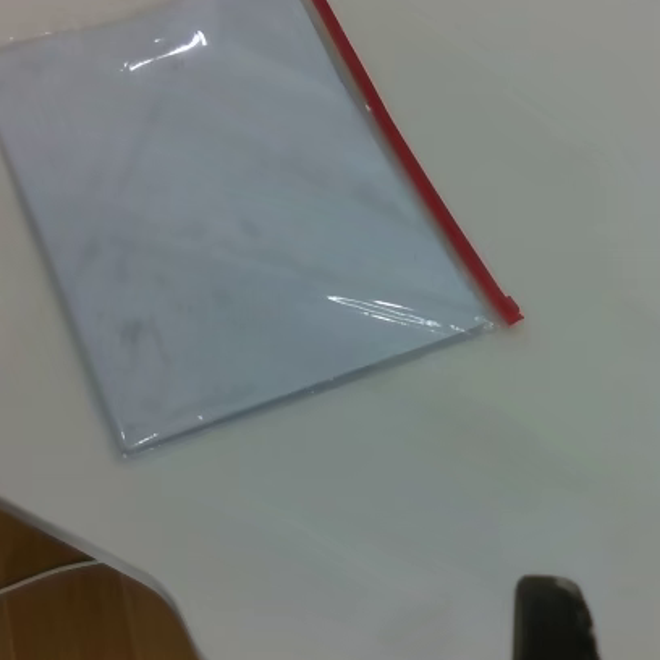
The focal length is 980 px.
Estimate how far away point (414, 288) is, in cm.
57.4
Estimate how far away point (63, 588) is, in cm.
128.4
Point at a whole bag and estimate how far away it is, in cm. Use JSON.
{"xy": [233, 222], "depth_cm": 58.6}
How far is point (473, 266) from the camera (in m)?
0.59
